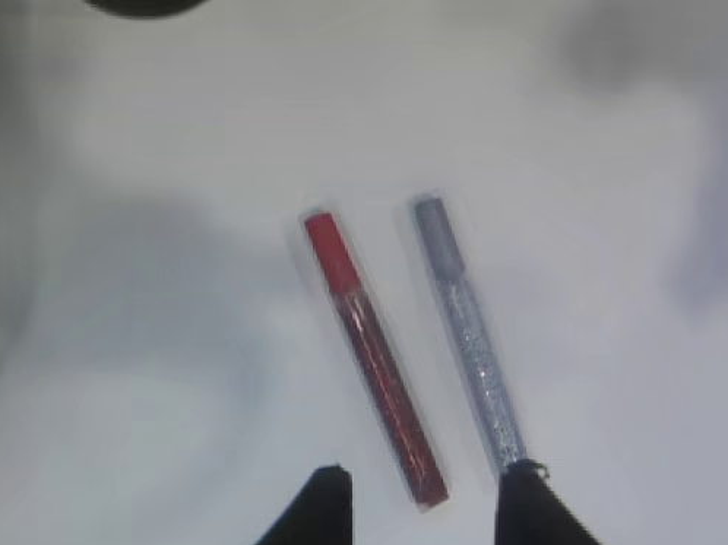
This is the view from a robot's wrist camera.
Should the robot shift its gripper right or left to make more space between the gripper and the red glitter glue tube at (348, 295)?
right

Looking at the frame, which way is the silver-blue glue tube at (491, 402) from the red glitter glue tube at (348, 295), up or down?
down

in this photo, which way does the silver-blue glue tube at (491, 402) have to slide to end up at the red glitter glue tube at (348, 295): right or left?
left

